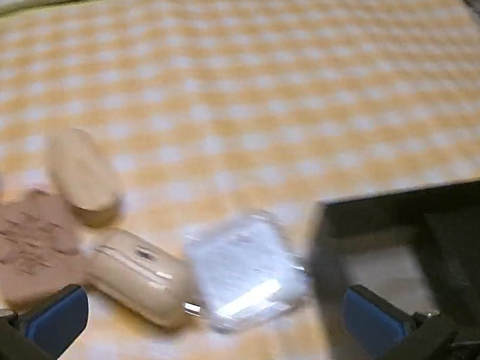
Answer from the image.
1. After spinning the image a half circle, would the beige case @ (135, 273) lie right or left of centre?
right
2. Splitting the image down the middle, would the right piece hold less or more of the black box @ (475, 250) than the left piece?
more
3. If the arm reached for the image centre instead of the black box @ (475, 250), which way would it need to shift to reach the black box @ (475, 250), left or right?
right
